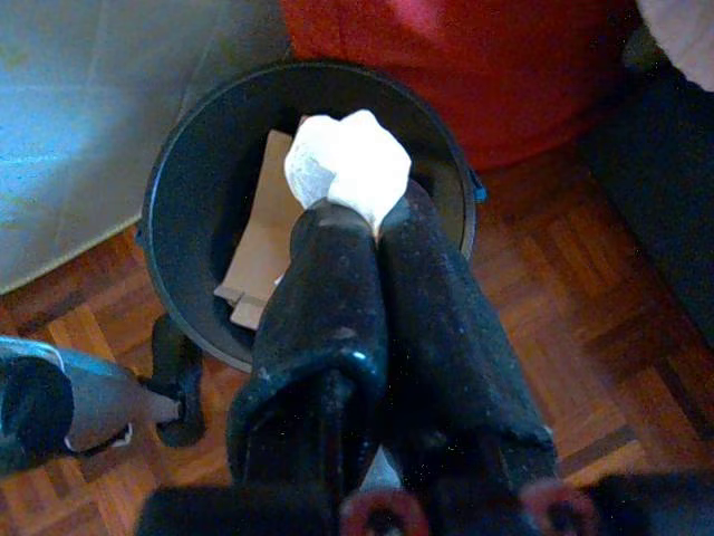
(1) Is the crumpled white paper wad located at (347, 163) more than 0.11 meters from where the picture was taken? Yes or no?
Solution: No.
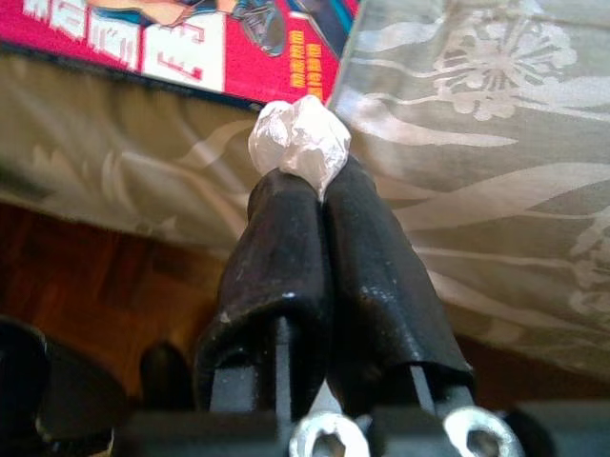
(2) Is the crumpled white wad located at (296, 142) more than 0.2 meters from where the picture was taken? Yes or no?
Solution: No.
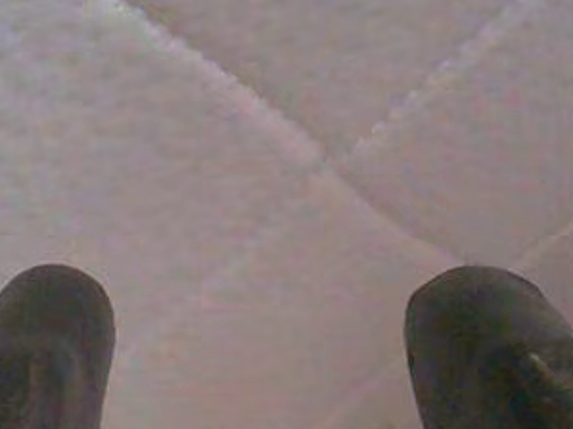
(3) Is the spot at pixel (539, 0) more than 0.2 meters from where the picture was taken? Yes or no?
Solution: No.
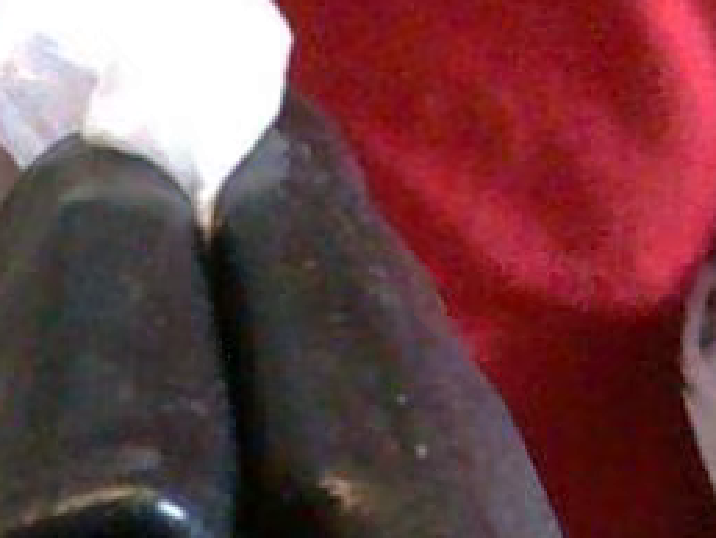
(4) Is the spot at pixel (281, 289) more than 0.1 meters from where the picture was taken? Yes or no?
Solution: No.
